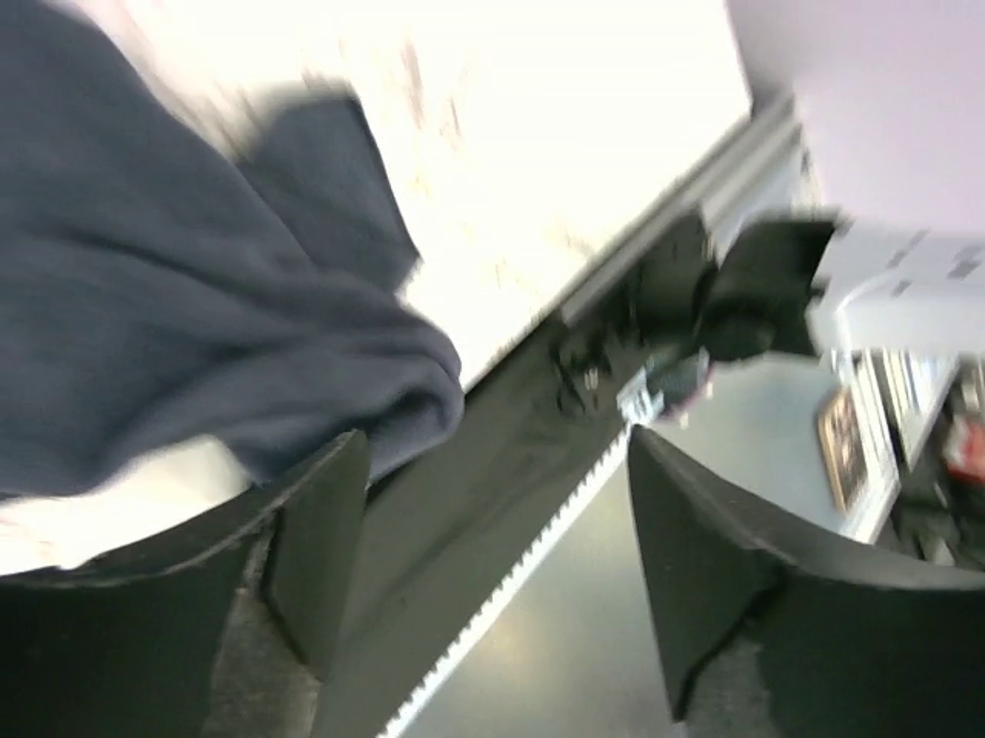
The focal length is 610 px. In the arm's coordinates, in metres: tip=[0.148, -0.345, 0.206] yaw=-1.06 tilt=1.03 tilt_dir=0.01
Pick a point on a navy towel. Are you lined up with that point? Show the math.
Navy towel: at (190, 292)
Spot straight below the gripper: (288, 407)
Offset right in the picture ≈ -0.036 m
Offset up in the picture ≈ 0.050 m
Picture right, in the arm's axes = (cos(yaw), sin(yaw)) = (cos(-1.06), sin(-1.06)) = (0.489, -0.872)
Picture up, in the arm's axes = (-sin(yaw), cos(yaw)) = (0.872, 0.489)
Move = offset right · picture right + offset up · picture up = -0.036 · (0.489, -0.872) + 0.050 · (0.872, 0.489) = (0.026, 0.056) m
New position = tip + move = (0.148, -0.345) + (0.026, 0.056) = (0.174, -0.289) m
Length of the move = √(0.026² + 0.056²) = 0.062 m
Lined up (within 0.02 m)? 0.062 ≥ 0.02, so no
